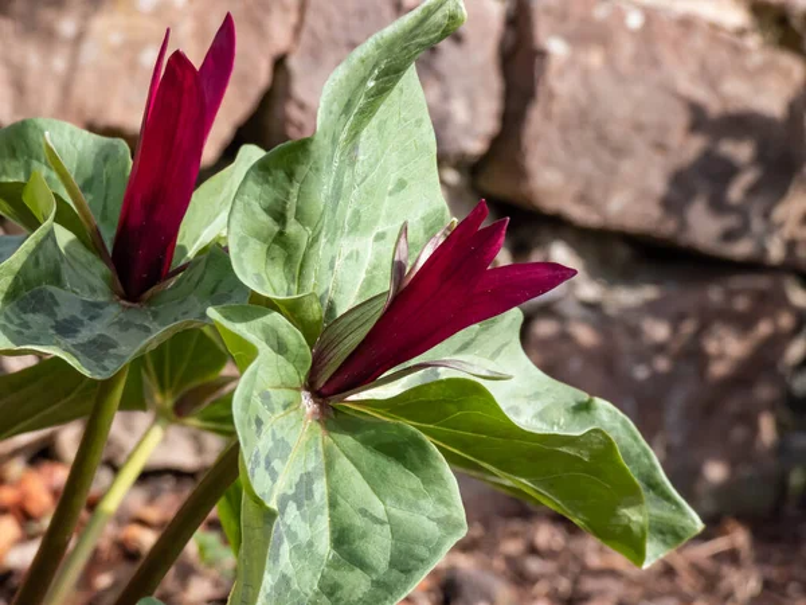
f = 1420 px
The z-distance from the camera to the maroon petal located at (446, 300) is 35 cm.
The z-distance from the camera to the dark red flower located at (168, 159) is 37 cm.
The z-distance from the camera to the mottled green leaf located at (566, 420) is 41 cm.
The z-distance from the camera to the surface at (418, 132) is 41 cm.
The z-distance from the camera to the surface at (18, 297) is 35 cm.
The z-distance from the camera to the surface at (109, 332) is 36 cm.
